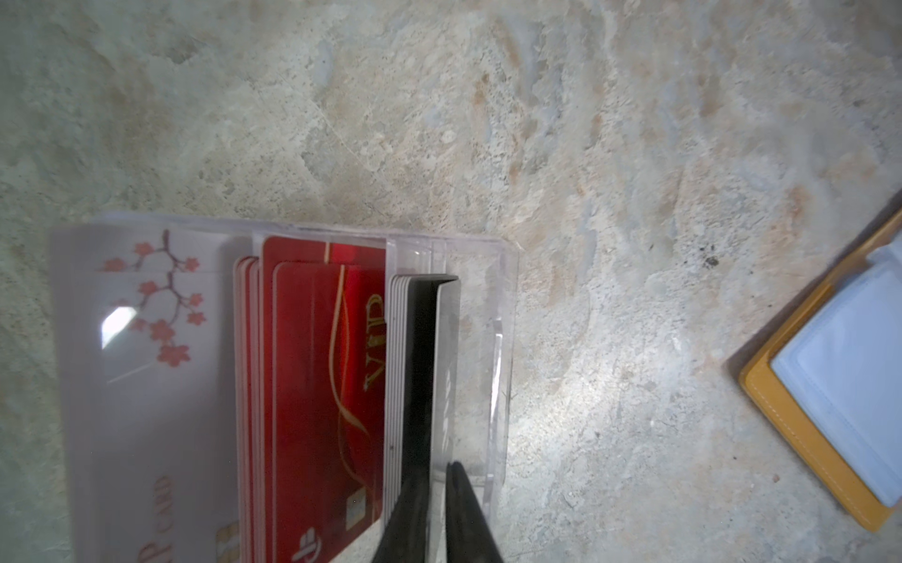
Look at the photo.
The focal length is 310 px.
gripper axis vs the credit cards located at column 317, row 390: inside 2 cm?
no

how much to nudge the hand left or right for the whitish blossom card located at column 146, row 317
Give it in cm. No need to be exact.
Approximately 7 cm to the left.

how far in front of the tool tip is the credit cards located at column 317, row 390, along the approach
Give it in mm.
About 6 mm.

